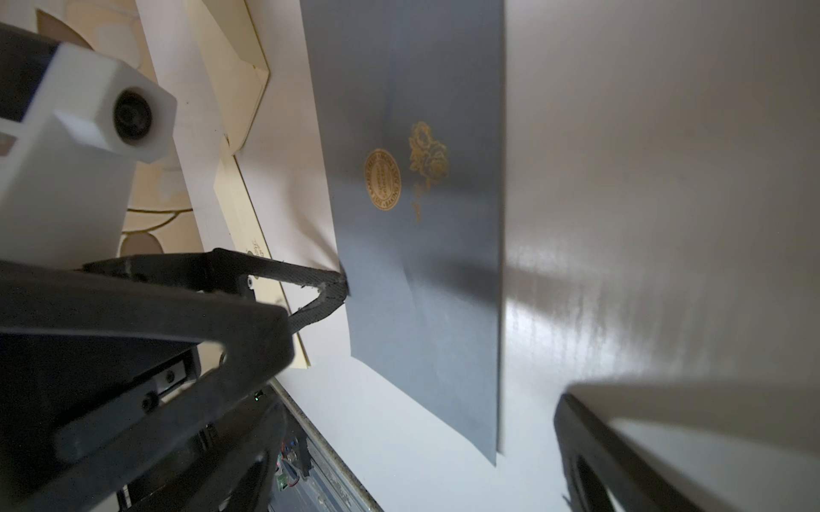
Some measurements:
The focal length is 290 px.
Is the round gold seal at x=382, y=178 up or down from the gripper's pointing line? up
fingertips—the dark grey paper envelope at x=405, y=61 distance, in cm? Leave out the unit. 11.8
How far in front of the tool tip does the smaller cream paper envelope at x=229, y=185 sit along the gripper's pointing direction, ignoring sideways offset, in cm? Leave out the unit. 23.9
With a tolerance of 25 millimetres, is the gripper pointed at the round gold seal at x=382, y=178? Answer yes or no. no
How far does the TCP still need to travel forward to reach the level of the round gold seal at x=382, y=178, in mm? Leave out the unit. 70
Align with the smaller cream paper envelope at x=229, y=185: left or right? left
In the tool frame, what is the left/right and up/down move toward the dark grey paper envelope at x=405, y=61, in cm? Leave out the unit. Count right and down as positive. [-0.5, -9.9]
